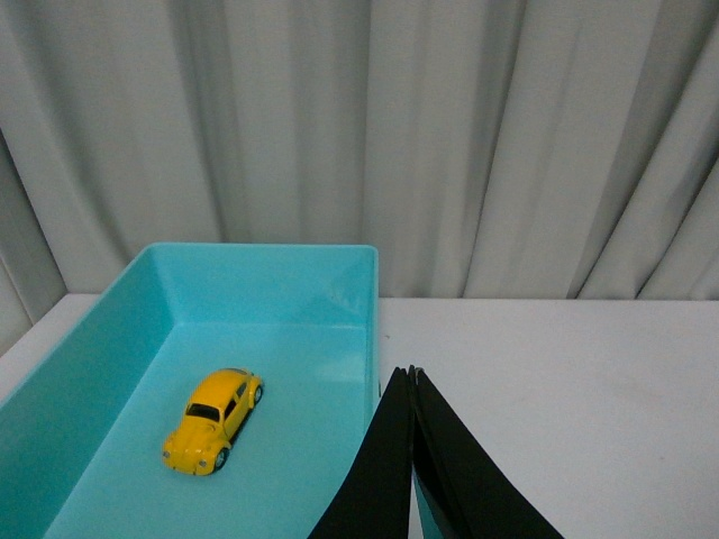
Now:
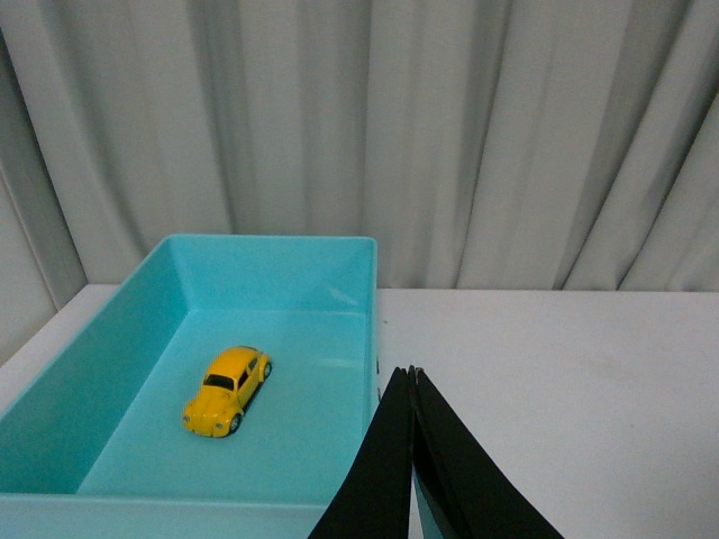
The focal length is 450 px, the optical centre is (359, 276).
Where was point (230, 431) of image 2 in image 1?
[216, 468]
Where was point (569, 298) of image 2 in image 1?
[584, 307]
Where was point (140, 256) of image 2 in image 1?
[122, 264]
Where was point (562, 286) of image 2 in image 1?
[577, 295]
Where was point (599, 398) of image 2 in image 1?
[623, 423]
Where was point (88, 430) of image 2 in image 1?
[53, 471]
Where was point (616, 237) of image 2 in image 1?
[637, 243]
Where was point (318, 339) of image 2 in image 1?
[314, 357]
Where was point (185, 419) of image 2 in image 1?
[165, 455]
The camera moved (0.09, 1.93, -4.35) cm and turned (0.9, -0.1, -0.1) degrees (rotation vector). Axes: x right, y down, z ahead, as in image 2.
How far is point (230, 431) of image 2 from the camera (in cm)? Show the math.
Same point in image 1: (216, 468)
Lens distortion: small
Corrected for the turn = (216, 468) rotated by (-0.9, 0.1, 0.1) degrees = (216, 476)
Parallax in y = 476 − 431 = 45 px
Pixels from centre = 476 − 276 = 200 px
Depth = (focal length × move down − pixels from centre × move ahead) / parallax = (450 × 1.93 − 200 × (-4.35)) / 45 = (868.5 − (-870)) / 45 = 1738.5 / 45 = 38.6 cm
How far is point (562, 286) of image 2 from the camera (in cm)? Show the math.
Same point in image 1: (577, 295)
Lens distortion: small
Corrected for the turn = (577, 295) rotated by (-0.9, 0.1, 0.1) degrees = (578, 302)
Parallax in x = 578 − 562 = 16 px
Pixels from centre = 578 − 359 = 219 px
Depth = (focal length × move right − pixels from centre × move ahead) / parallax = (450 × 0.09 − 219 × (-4.35)) / 16 = (40.5 − (-952.65)) / 16 = 993.15 / 16 = 62.1 cm
